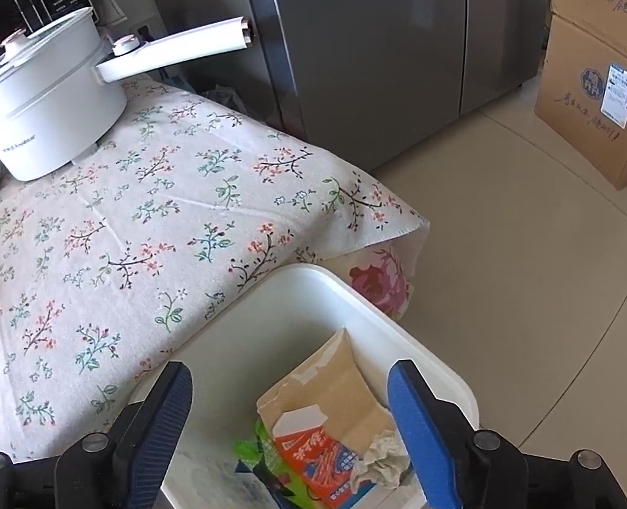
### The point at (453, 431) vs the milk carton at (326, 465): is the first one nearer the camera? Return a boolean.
True

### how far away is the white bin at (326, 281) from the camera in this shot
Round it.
That's 32cm.

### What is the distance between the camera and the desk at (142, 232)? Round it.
Estimated at 32cm.

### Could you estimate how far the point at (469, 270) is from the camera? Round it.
It's about 61cm away.

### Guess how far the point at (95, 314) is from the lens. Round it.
27cm.

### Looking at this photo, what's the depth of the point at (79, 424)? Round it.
I'd estimate 22cm.

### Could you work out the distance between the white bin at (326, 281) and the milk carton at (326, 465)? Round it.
Straight line: 20cm.

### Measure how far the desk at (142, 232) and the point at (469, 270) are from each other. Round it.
It comes to 51cm.

